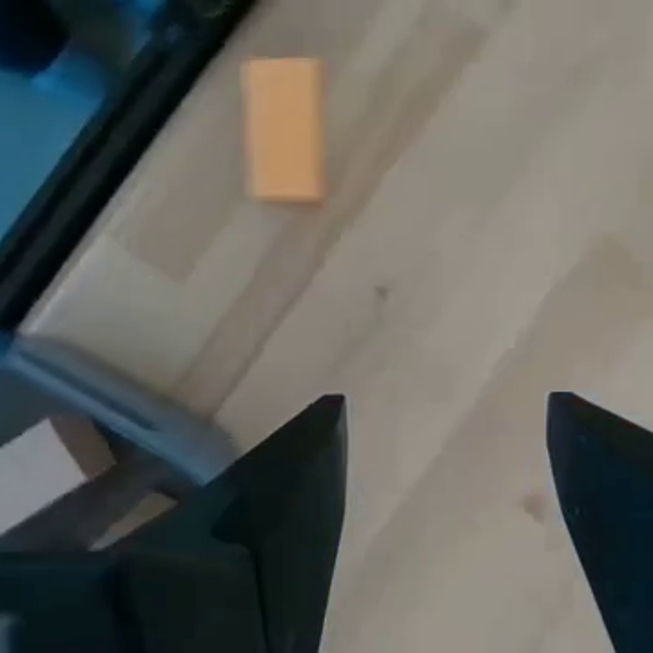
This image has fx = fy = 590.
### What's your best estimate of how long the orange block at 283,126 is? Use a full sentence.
Taking its longest dimension, the orange block at 283,126 measures about 2.6in.

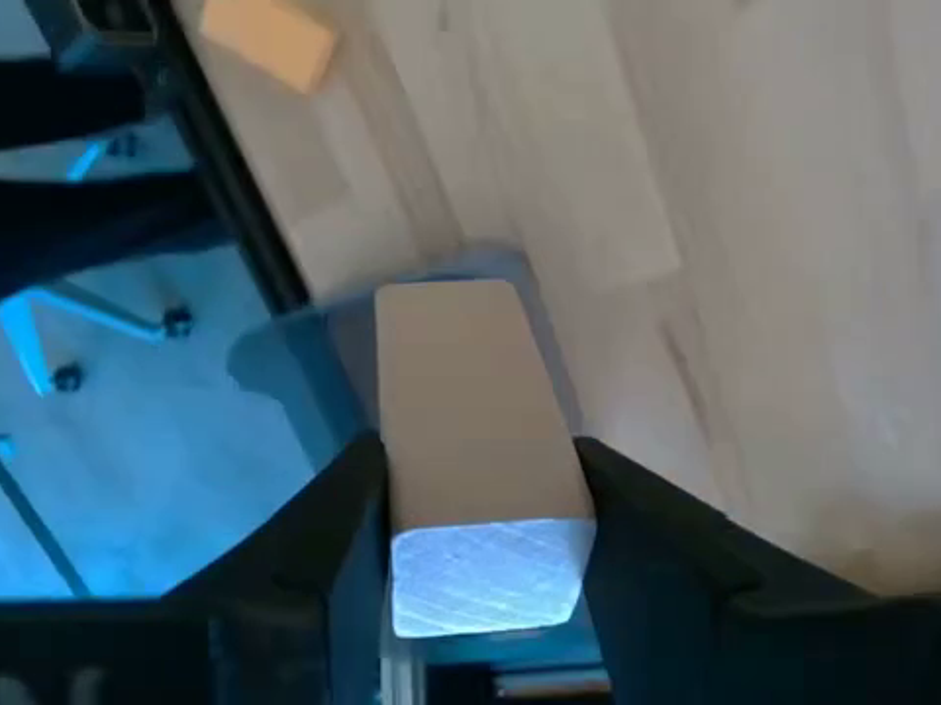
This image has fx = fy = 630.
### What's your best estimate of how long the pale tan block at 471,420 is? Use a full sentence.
Taking its longest dimension, the pale tan block at 471,420 measures about 2.6in.

